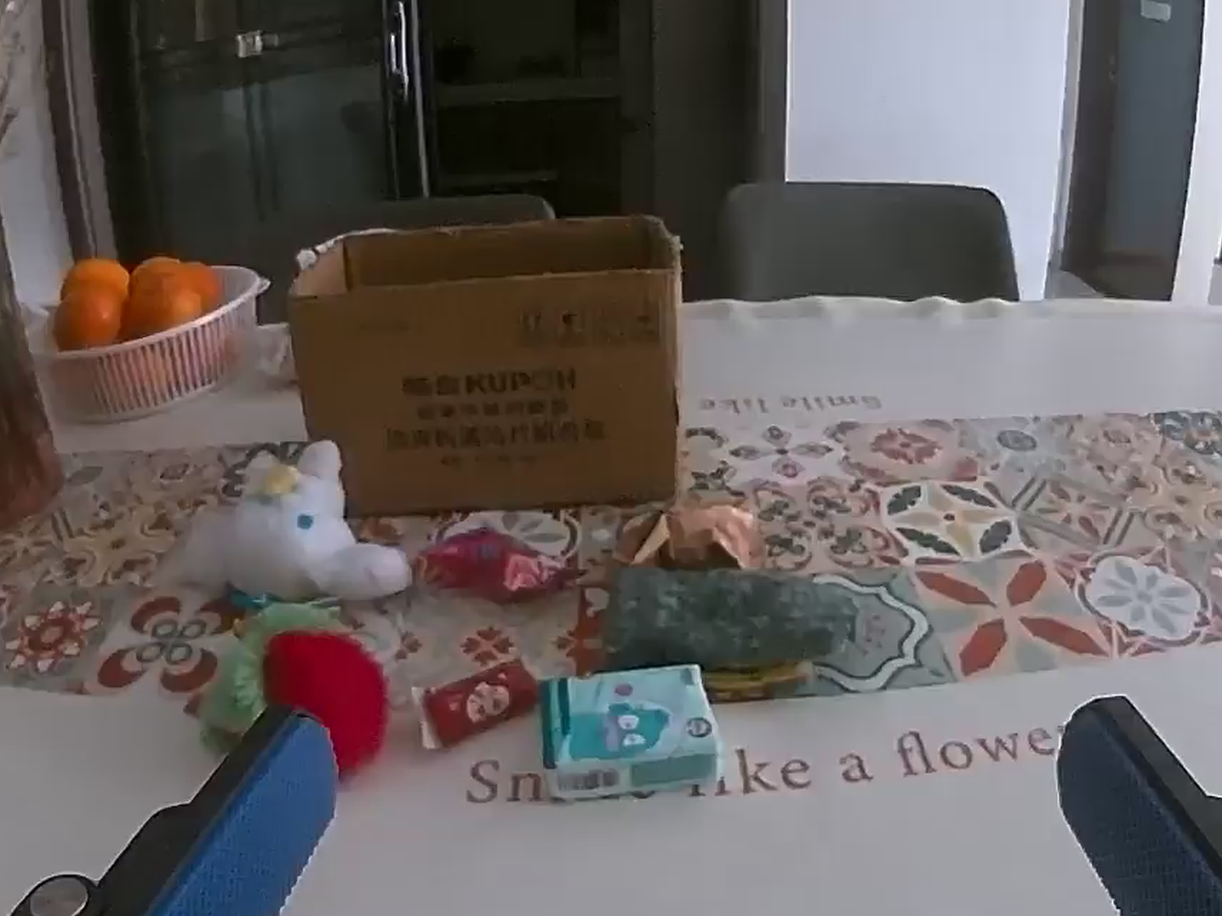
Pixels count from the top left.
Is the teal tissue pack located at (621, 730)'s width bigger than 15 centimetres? No.
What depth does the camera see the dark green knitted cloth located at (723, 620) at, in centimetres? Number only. 42.3
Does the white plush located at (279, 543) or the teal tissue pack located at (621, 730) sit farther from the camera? white plush
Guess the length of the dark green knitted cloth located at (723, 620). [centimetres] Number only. 11.9
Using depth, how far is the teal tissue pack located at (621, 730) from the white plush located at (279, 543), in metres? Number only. 0.219
